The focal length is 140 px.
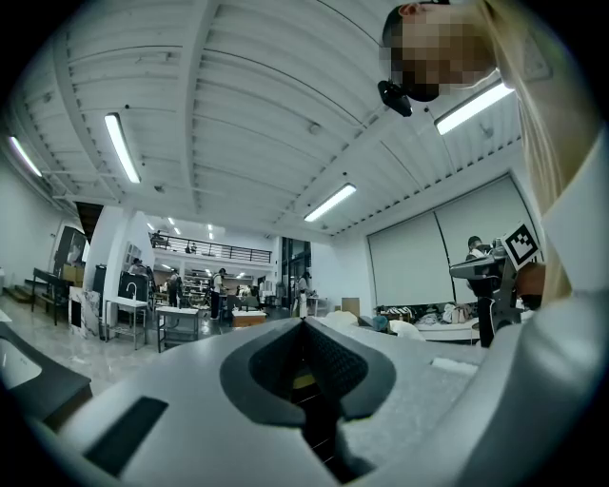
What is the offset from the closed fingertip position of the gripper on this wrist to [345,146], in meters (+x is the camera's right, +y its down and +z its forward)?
(0.534, -1.329, 1.530)

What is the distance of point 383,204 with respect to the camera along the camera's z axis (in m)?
2.933

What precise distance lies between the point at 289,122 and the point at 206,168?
1.431 m

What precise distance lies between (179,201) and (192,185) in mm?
756

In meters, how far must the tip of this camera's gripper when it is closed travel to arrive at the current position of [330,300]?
4.633

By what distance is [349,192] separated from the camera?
2.022 meters

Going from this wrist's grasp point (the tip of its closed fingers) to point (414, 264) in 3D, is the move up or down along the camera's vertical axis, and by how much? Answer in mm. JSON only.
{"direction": "down", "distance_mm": 409}

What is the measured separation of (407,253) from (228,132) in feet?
12.417

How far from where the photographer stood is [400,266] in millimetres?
2860

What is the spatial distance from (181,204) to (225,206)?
973mm

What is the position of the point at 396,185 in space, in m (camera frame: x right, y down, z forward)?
(1.710, -1.068, 2.318)

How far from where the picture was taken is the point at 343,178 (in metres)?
2.199

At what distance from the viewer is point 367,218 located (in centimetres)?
353.1

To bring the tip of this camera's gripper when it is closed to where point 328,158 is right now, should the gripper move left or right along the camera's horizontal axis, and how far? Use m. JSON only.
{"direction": "right", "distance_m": 0.333}

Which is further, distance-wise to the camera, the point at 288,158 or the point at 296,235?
the point at 296,235

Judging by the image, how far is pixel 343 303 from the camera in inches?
153.09

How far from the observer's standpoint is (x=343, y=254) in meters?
4.134

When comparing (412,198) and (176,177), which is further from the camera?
(412,198)

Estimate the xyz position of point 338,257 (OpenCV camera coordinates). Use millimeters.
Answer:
(1025, 434, 4295)

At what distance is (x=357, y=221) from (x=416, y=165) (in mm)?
2017

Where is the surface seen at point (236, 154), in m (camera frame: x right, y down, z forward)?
(-0.927, -1.210, 1.675)

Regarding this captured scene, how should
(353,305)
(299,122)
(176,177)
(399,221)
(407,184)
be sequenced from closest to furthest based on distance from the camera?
1. (299,122)
2. (176,177)
3. (407,184)
4. (399,221)
5. (353,305)

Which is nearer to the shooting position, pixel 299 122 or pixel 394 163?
pixel 299 122

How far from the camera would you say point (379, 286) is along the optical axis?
3.224m

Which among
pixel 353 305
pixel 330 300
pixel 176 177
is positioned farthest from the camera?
pixel 330 300

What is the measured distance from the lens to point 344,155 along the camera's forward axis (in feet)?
5.582

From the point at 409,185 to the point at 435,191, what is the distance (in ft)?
1.934
